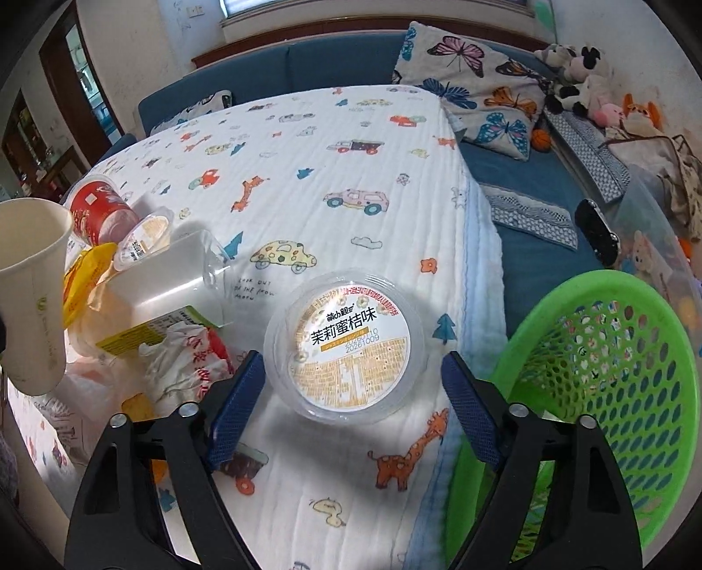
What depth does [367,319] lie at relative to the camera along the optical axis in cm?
11.5

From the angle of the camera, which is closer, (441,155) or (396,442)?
(396,442)

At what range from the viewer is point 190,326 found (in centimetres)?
11.2

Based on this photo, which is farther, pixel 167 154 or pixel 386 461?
pixel 167 154

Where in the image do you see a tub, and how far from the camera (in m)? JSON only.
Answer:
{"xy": [347, 347], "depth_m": 0.114}

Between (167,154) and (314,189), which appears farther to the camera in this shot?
(167,154)

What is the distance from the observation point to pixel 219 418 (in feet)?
0.225

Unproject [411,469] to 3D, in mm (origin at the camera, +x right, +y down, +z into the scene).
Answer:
(28, 90, 105)

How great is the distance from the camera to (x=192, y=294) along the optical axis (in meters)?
0.176

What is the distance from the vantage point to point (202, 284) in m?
0.179

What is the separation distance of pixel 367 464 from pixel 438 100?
43.2 cm

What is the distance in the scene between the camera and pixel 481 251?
0.171 m

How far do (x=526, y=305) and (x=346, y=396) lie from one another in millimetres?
492

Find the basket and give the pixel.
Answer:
[614, 395]

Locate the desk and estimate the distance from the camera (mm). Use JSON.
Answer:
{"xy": [351, 167], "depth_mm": 234}

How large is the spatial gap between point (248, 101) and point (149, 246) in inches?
47.96

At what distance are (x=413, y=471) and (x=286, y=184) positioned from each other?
23.7 cm

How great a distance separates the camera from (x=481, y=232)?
0.594 feet

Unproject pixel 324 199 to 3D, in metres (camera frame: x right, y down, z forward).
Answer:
(-0.023, -0.068, 0.212)

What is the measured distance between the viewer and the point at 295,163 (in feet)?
0.817
